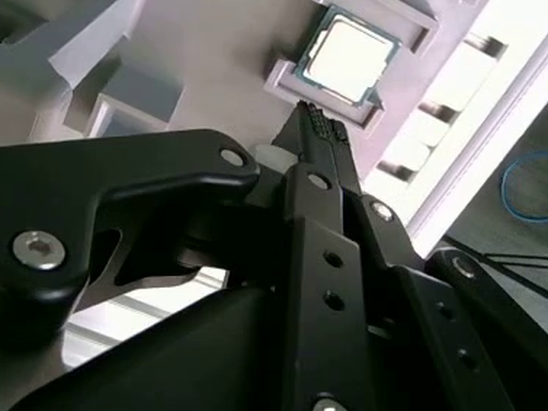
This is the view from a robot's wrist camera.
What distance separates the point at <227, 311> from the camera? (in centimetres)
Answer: 8.5
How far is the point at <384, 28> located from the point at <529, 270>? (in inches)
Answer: 49.0
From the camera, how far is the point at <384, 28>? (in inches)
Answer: 10.2
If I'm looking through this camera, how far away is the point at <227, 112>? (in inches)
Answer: 11.5
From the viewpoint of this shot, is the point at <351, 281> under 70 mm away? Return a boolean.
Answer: false
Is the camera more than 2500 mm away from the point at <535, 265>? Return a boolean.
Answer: false
